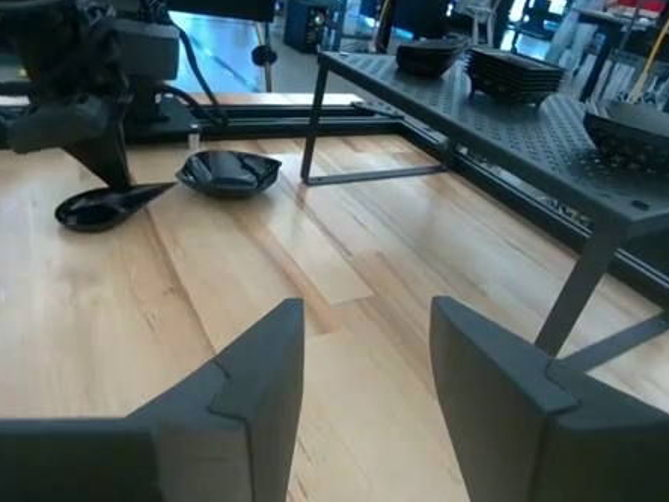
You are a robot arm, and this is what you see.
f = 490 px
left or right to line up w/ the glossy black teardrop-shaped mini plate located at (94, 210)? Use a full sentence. To grasp the glossy black teardrop-shaped mini plate located at (94, 210), the jaws have to slide left.
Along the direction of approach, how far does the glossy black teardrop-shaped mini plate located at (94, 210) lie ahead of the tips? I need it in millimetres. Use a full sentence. Depth-wise, along the approach, the glossy black teardrop-shaped mini plate located at (94, 210) lies in front of the fingers by 280 mm.
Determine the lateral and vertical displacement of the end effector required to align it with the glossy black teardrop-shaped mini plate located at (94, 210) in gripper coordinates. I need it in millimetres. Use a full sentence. To center the glossy black teardrop-shaped mini plate located at (94, 210) on the tool axis, the gripper moves 198 mm left and 64 mm down.
